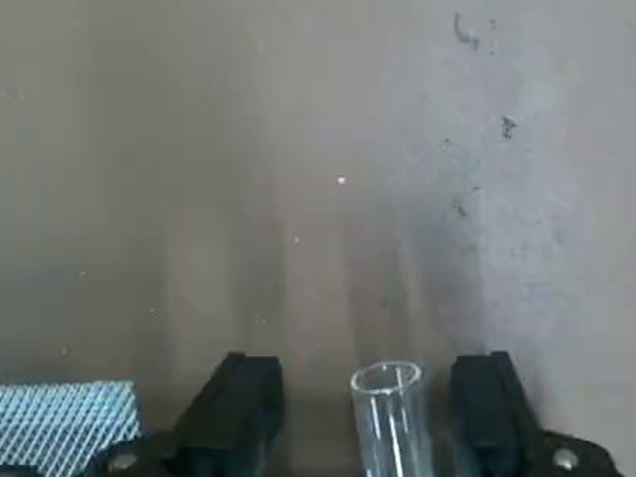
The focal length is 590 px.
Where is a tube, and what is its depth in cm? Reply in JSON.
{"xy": [387, 390], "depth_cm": 18.5}
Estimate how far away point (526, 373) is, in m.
0.186
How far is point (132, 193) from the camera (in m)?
0.191
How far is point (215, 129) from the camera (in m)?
0.193
